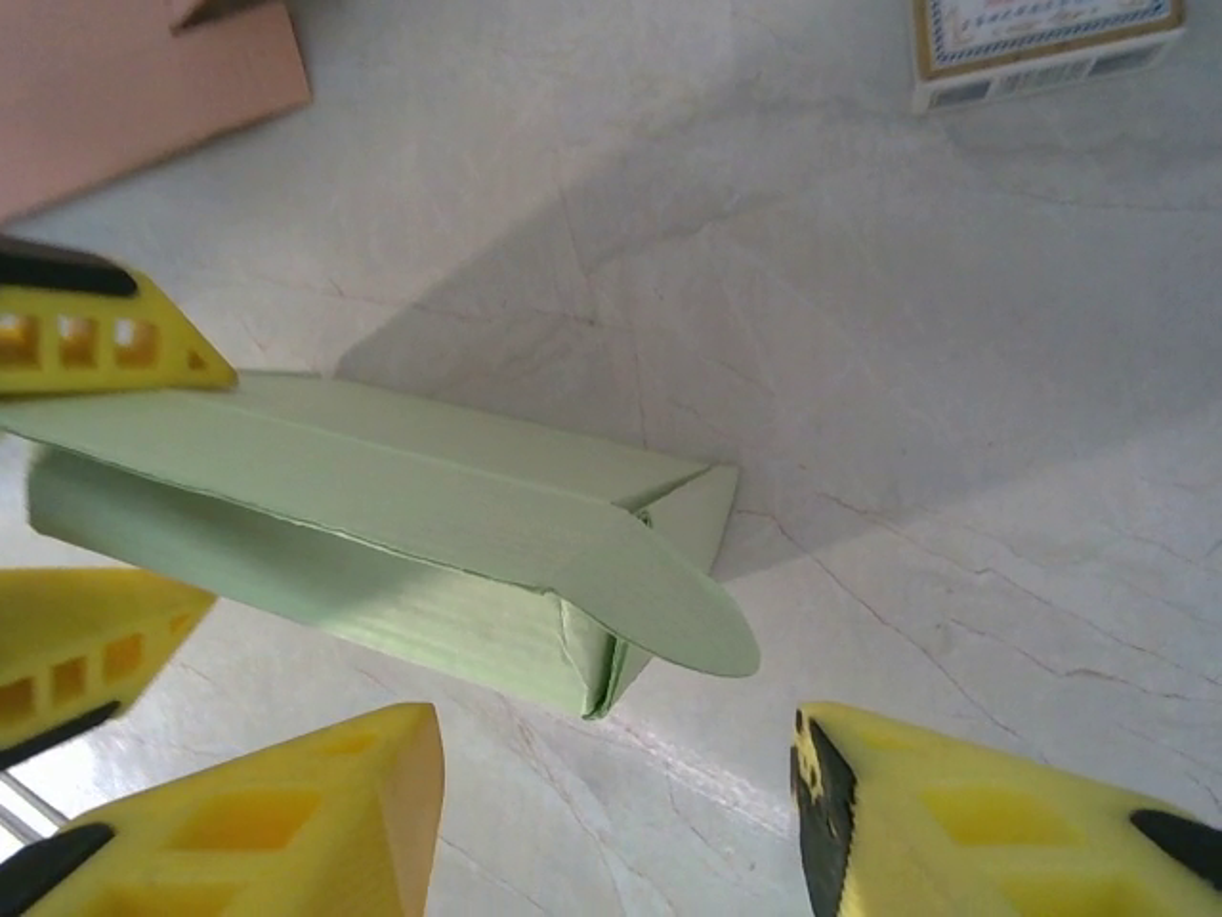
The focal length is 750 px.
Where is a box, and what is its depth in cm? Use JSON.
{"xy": [982, 48], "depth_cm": 19.0}
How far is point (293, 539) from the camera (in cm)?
14.9
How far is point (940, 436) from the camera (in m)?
0.21
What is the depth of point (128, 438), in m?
0.13
